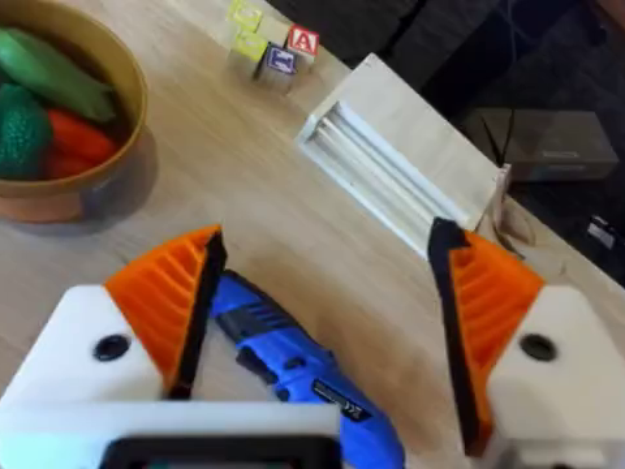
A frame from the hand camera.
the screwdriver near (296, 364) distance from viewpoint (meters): 0.36
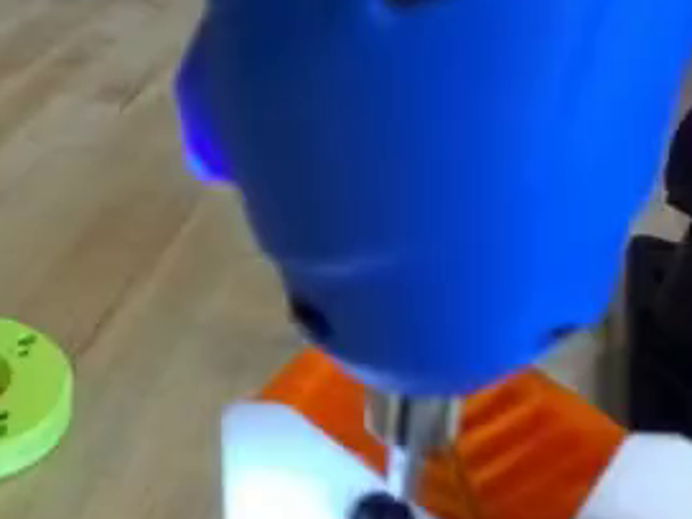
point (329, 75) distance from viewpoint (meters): 0.08
